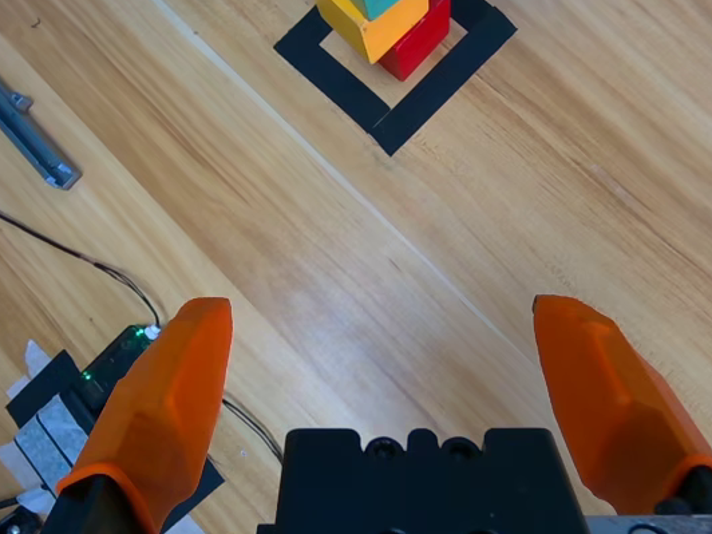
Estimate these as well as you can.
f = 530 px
**Question:** how far away is the spot at pixel (253,146) from the camera in this shot
**Answer:** 322 mm

**Question:** Would the spot at pixel (175,123) be more than 200 mm from the camera in this shot?
**Answer:** Yep

**Question:** What's farther from the viewpoint: the spot at pixel (701,83) or the spot at pixel (175,50)?
**Answer:** The spot at pixel (175,50)

**Question:** camera to the spot at pixel (307,182) distance pls
**Answer:** 315 mm

**Question:** I want to know how far the spot at pixel (538,233) is from the camera.
**Answer:** 290 mm

**Question:** what is distance of the spot at pixel (297,312) to the camera
**Answer:** 309 mm

